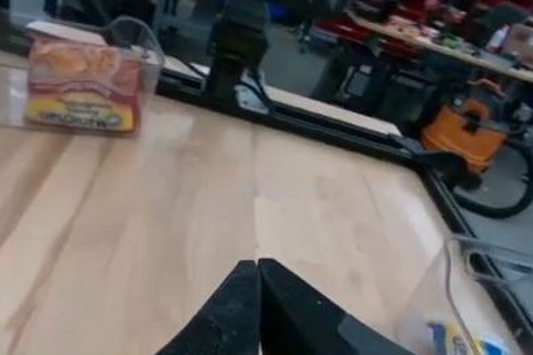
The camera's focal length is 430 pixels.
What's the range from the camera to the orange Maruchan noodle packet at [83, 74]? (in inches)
19
